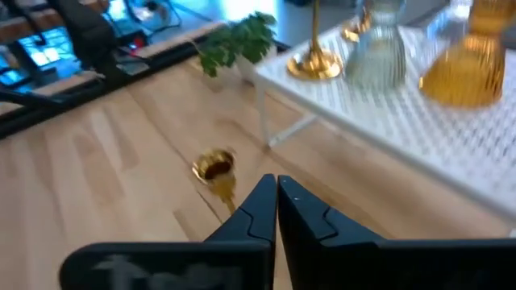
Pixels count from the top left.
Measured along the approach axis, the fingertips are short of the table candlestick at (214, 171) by 8 centimetres.
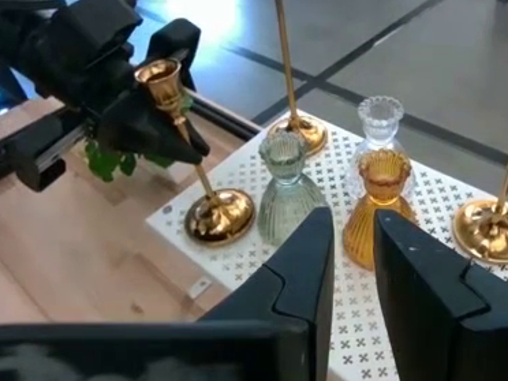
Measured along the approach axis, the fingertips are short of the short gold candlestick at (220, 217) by 26 centimetres.
